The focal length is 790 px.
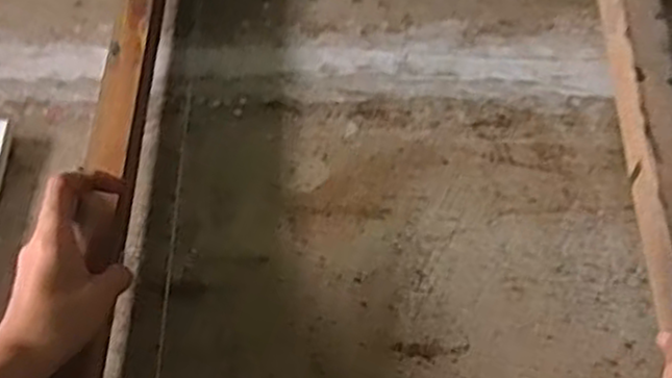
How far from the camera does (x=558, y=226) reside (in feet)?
1.857

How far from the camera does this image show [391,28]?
2.198 feet

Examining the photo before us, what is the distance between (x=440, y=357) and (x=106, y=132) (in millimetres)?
267

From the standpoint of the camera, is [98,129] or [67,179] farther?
[98,129]

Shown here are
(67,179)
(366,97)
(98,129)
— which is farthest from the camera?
(366,97)

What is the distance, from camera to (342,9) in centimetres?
68.0

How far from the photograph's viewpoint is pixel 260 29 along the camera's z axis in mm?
664

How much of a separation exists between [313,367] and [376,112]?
0.703ft

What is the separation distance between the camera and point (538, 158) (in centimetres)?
60.0

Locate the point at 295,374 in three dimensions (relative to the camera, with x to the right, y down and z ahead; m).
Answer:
(-0.026, 0.119, 0.495)

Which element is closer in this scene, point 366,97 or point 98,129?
point 98,129

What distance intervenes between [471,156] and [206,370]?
0.827 ft

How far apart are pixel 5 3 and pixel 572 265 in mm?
503

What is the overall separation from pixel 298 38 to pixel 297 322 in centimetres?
25.6

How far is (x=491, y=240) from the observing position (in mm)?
558

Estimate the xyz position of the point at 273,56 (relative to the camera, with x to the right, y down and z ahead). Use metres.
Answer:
(-0.052, -0.104, 0.650)

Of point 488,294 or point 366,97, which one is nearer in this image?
point 488,294

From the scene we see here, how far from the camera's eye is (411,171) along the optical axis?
590mm

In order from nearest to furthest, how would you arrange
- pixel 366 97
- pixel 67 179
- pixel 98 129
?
pixel 67 179 < pixel 98 129 < pixel 366 97

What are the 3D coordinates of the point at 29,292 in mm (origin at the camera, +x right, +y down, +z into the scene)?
(-168, 56, 416)

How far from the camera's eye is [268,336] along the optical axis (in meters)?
0.509

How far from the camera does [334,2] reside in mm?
684
